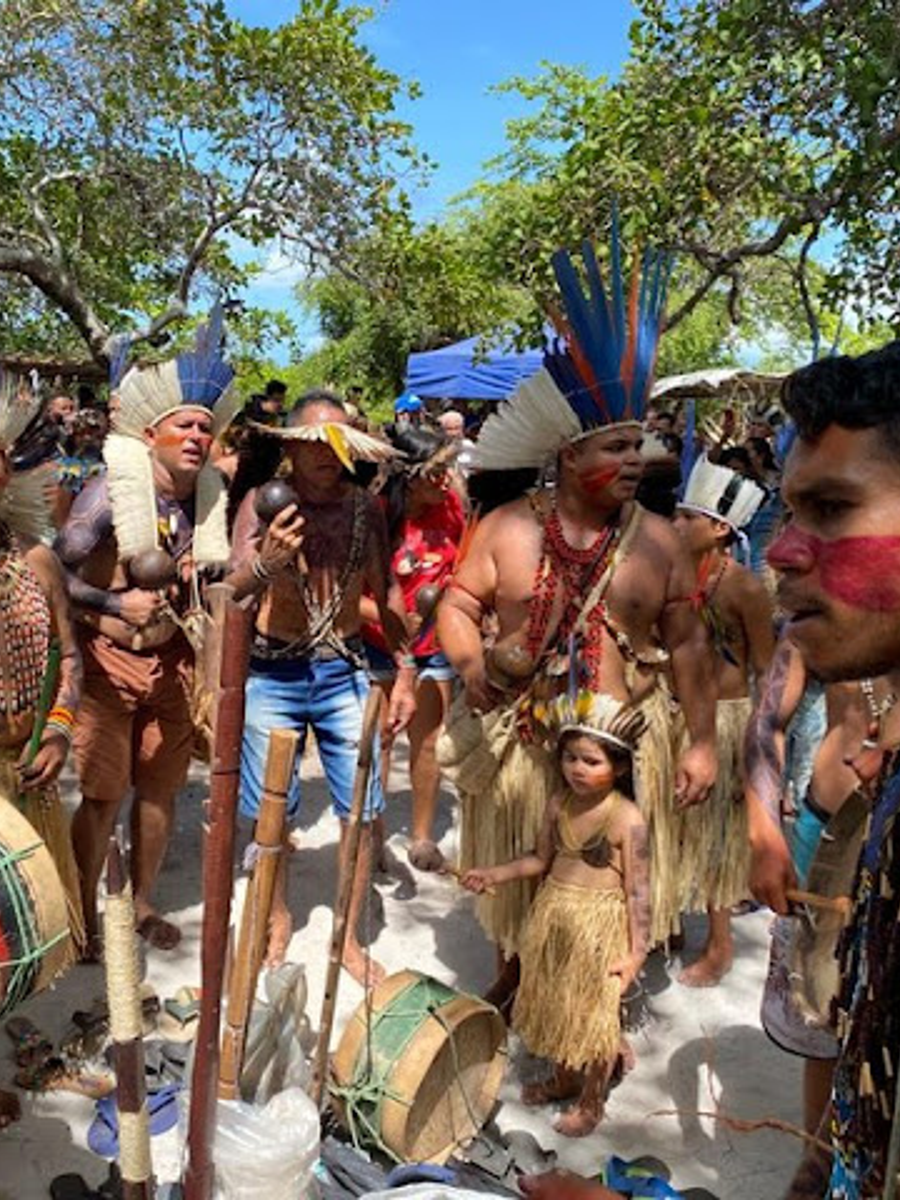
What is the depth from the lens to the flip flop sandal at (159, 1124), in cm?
321.5
